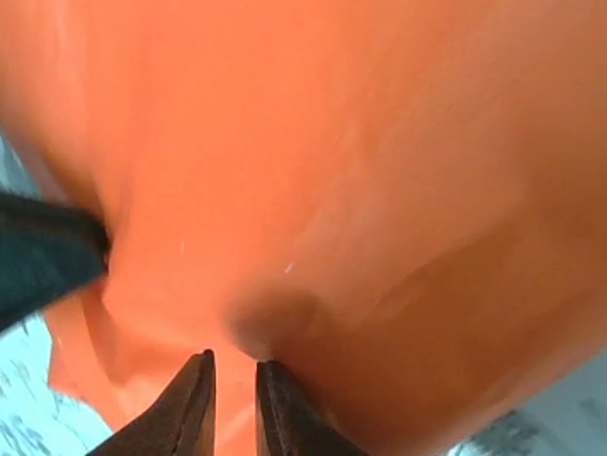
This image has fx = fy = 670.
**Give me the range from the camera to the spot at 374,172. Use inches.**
4.7 in

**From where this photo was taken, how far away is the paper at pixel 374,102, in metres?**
0.117 m

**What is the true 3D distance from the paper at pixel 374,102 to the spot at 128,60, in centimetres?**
6.5 cm

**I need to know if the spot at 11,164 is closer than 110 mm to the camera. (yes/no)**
No

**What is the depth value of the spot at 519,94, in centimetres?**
10.2 cm

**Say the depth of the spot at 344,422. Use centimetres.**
13.9 cm

